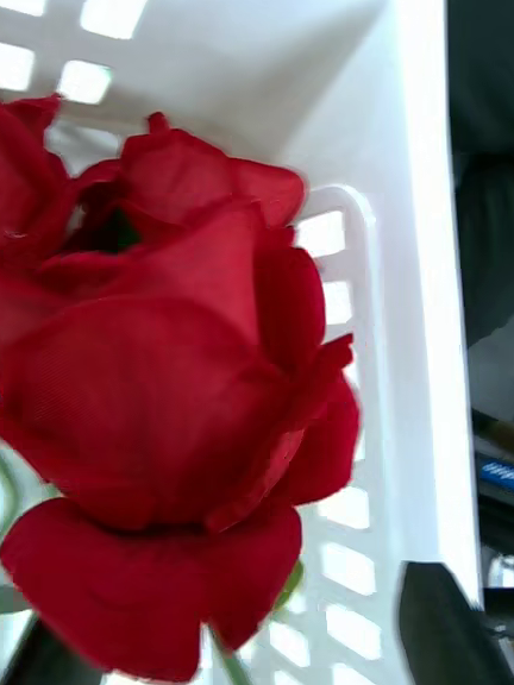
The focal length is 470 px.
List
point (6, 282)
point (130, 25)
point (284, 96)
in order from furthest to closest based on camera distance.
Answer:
point (284, 96) > point (130, 25) > point (6, 282)

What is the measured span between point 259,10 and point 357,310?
0.097m

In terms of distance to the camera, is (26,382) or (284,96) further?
(284,96)

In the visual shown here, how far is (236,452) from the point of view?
117 mm

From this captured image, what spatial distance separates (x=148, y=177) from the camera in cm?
12.9

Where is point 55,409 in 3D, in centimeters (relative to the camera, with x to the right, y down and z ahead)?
(-4.7, 1.6, 10.7)

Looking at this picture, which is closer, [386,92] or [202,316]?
[202,316]

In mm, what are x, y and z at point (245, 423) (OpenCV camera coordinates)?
(-3, 21, 119)

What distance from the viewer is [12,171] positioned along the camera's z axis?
0.353 ft

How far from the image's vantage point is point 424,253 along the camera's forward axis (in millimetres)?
143

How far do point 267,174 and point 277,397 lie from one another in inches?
2.79

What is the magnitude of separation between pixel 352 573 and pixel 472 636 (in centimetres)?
10.6

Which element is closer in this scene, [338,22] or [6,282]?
[6,282]

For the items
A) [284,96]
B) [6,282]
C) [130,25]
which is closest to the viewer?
[6,282]

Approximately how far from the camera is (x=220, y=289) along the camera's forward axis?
119 mm

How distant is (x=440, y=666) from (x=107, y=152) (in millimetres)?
195

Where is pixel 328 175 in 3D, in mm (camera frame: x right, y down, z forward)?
(25, -58, 164)

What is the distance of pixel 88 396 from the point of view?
10.7 centimetres

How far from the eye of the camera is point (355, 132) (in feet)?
0.504

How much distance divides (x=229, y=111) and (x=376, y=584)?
0.186 meters

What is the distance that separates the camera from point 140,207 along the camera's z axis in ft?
0.417

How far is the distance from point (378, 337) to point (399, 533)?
69 millimetres

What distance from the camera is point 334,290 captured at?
0.554 ft
